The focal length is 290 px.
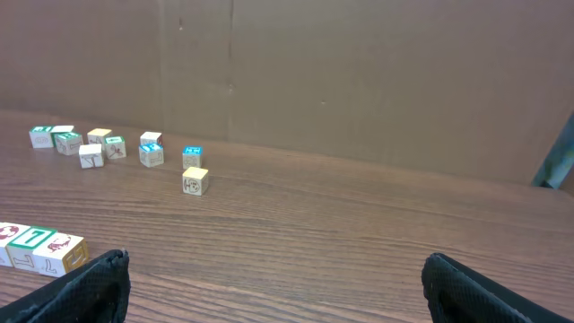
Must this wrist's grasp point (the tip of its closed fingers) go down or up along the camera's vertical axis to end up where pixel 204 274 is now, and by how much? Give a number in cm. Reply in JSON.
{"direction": "down", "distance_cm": 8.9}

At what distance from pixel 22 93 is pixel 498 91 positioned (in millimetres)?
1027

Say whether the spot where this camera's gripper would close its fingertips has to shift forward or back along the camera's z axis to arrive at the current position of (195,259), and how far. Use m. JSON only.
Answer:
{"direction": "forward", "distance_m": 0.235}

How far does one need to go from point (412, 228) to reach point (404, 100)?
10.23 inches

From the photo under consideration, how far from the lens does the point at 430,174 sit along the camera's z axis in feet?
1.980

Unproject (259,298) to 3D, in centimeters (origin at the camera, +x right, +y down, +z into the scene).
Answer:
(-2.5, 14.0, 29.4)

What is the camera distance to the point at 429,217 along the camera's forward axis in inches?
18.09

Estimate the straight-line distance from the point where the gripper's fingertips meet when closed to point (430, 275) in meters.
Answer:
0.048

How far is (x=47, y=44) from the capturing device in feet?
2.017

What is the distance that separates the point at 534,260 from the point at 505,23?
384 millimetres

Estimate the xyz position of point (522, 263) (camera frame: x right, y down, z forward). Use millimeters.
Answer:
(318, 138, 384)

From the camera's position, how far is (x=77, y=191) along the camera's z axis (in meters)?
0.419

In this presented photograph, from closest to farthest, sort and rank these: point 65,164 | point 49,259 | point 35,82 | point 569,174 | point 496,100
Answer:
point 49,259 < point 65,164 < point 496,100 < point 569,174 < point 35,82

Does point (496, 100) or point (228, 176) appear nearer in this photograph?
point (228, 176)

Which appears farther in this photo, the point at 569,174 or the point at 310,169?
the point at 569,174

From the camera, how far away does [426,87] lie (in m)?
0.549

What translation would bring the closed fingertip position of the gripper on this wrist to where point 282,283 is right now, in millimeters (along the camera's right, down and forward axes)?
(-1, 99, 218)

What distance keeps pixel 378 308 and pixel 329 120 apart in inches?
14.97

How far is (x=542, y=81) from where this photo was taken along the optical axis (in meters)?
0.524

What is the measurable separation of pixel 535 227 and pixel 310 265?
0.398m

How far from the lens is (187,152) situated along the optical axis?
0.499 metres

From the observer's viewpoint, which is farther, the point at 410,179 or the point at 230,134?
the point at 230,134

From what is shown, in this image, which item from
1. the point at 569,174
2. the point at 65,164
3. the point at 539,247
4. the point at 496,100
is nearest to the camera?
the point at 539,247

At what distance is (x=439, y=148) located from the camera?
59.7cm

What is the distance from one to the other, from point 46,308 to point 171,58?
60.4 centimetres

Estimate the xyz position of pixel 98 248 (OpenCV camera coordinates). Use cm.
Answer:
(-21.2, 10.0, 32.9)

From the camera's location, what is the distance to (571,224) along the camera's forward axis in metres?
0.488
